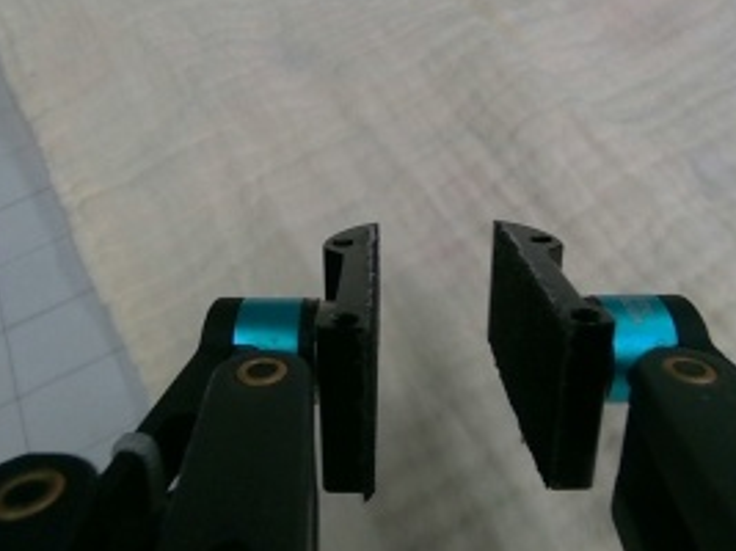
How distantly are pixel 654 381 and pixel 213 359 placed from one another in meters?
0.053

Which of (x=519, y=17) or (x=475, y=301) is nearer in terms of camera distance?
(x=475, y=301)

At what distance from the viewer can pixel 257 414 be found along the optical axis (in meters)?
0.062

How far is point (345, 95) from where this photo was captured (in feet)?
0.579

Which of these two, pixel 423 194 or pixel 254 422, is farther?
pixel 423 194

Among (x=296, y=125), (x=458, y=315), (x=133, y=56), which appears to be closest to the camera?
(x=458, y=315)

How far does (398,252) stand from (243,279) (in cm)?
3.9

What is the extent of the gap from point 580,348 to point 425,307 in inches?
2.72

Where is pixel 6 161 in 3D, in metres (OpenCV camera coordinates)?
(-0.106, -0.034, 0.175)

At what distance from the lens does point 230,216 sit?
15.9cm

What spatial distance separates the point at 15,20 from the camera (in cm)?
20.9

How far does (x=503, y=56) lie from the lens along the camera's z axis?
0.178m

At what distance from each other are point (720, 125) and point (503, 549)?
0.124 metres

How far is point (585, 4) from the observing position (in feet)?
0.613

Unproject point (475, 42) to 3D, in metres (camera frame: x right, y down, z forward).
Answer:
(0.033, -0.072, 0.182)

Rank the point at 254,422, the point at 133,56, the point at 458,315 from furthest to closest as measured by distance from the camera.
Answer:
the point at 133,56 → the point at 458,315 → the point at 254,422

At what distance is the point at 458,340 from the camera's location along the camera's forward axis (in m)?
0.136

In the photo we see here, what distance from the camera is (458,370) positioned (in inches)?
5.22

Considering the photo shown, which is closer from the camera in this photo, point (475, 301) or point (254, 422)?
point (254, 422)

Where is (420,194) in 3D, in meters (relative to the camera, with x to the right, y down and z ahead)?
(0.014, -0.021, 0.156)

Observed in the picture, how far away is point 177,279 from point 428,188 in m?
0.068

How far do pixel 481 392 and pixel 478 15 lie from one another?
12.4 cm

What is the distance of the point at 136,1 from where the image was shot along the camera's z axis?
208 mm
